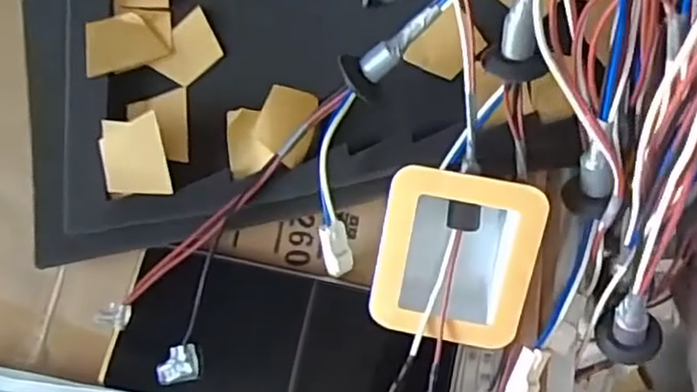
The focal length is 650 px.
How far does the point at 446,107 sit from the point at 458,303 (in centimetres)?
9.6

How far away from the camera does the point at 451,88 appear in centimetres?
33.0

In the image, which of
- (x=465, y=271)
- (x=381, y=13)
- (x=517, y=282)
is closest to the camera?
(x=517, y=282)

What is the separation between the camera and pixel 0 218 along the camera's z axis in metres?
0.35

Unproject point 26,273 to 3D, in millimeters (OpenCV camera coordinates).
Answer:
(-169, 41, 343)

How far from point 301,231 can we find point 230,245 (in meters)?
0.04

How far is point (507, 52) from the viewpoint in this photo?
0.28 meters

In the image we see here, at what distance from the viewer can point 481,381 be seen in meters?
0.31

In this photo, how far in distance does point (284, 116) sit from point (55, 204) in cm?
12.6

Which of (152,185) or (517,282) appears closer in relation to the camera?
(517,282)

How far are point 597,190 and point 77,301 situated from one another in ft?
0.84

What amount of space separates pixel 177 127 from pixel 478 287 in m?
0.17

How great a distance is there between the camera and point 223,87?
35.4cm

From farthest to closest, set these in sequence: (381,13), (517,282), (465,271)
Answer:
1. (381,13)
2. (465,271)
3. (517,282)

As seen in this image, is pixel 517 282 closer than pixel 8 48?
Yes

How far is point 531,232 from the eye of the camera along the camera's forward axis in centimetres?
27.6

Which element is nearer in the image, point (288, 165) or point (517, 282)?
point (517, 282)

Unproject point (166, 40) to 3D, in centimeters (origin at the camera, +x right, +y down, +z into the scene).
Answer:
(-10.0, -8.5, 35.9)

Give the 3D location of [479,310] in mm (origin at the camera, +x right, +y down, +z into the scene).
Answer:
(63, 55, 313)

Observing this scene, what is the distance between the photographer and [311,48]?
1.165 feet

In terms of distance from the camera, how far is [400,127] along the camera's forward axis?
0.32 m

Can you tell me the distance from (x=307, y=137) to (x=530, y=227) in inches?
4.53

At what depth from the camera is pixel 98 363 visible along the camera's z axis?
0.32 meters
